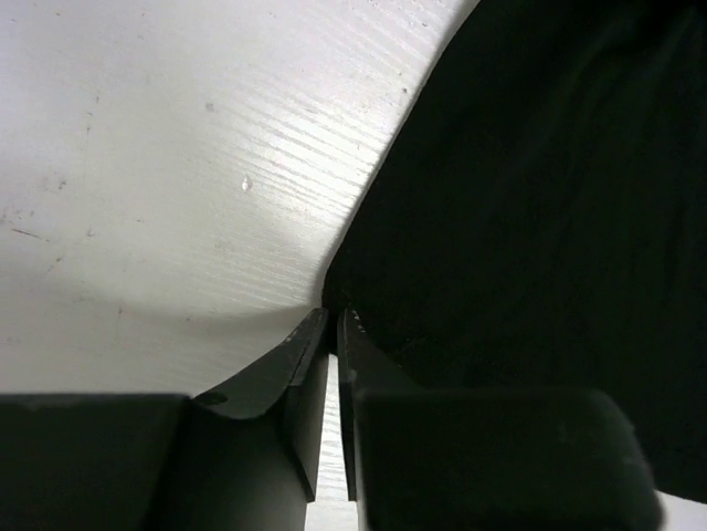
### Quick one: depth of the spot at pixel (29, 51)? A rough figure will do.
11 cm

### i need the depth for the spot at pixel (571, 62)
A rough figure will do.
17 cm

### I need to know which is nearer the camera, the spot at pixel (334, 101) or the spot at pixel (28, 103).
the spot at pixel (28, 103)

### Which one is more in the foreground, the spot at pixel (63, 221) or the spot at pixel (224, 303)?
the spot at pixel (63, 221)

